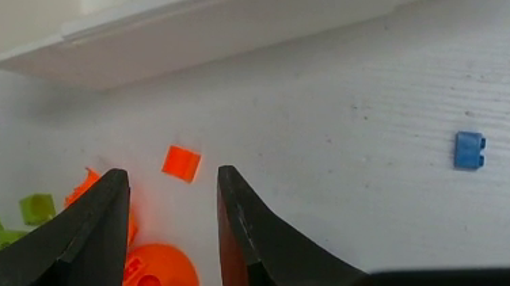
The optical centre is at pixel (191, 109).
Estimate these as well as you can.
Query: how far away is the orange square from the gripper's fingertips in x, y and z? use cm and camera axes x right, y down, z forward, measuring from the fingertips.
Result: 0.0, 1.1, 14.6
